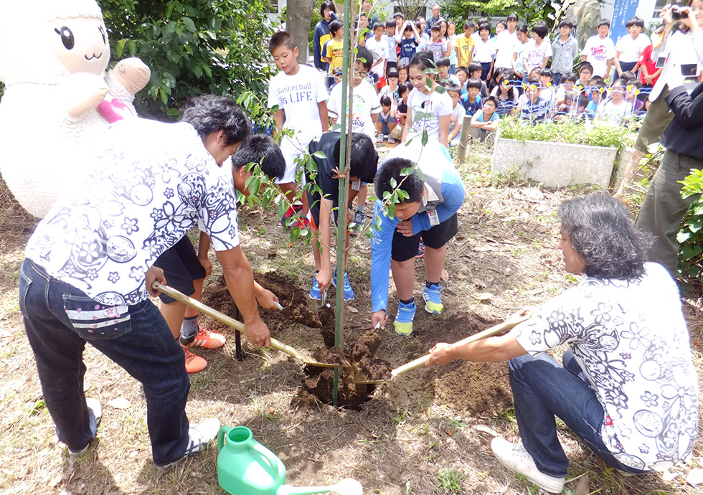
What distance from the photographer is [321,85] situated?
416 cm

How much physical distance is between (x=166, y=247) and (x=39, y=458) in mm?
1401

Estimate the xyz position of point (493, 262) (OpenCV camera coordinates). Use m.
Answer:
(1.25, 0.14, 3.98)

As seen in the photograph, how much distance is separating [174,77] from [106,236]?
2840 mm

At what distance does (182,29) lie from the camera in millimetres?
3680

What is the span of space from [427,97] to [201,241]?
3130 mm

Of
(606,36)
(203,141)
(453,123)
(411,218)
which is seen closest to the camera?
(203,141)

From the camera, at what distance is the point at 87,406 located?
88.4 inches

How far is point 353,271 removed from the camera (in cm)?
388

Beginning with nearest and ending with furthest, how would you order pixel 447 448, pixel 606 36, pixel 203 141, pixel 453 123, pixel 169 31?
pixel 203 141 → pixel 447 448 → pixel 169 31 → pixel 453 123 → pixel 606 36

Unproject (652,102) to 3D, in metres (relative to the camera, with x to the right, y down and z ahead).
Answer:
(2.81, -1.36, 4.23)

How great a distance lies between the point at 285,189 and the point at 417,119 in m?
2.47

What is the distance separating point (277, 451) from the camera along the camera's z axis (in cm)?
225

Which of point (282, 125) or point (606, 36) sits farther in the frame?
point (606, 36)

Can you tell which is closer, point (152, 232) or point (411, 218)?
point (152, 232)

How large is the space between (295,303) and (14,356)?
179cm

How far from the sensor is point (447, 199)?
9.58ft

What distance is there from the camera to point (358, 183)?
296 cm

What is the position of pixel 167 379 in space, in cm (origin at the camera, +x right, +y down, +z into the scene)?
(-73, 53, 181)

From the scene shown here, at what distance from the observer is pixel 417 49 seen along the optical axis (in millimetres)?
9273

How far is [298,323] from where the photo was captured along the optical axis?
3.06m

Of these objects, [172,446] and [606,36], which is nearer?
[172,446]

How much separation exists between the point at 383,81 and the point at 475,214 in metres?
4.86
